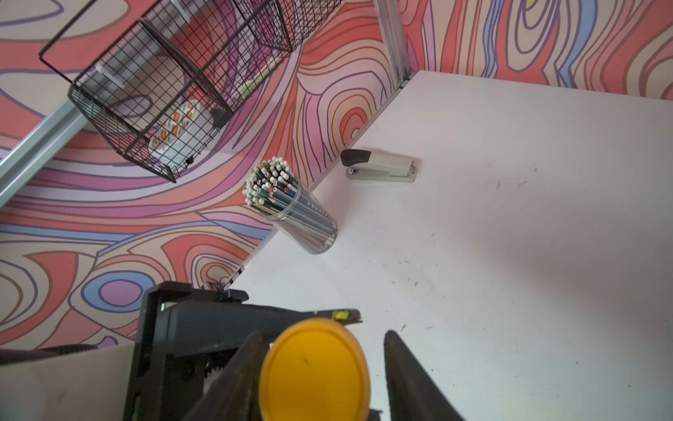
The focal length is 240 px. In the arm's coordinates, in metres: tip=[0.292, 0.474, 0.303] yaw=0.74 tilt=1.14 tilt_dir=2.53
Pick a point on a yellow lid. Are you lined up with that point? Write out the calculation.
Yellow lid: at (298, 393)
Where the gripper would land if lowered vertically: (326, 344)
Gap right in the image ≈ 0.004 m
Gap up in the image ≈ -0.016 m
Image right, in the arm's axes = (cos(yaw), sin(yaw)) = (cos(0.74), sin(0.74)) = (0.738, 0.674)
Image up, in the arm's axes = (-sin(yaw), cos(yaw)) = (-0.674, 0.738)
Move = gap right * image right + gap up * image up = 0.004 * (0.738, 0.674) + (-0.016) * (-0.674, 0.738) = (0.014, -0.009) m
New position = tip + move = (0.292, 0.474) + (0.014, -0.009) = (0.306, 0.465) m
Distance to move = sqrt(0.014^2 + (-0.009)^2) = 0.017 m
Lined up (within 0.02 m)? 0.017 < 0.02, so yes
